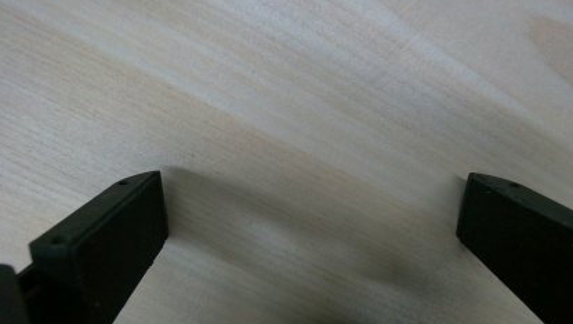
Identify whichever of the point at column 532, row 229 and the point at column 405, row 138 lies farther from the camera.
point at column 405, row 138
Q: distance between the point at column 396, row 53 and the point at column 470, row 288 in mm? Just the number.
83
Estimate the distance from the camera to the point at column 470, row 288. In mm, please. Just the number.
102
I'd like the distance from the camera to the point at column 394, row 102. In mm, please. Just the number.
95
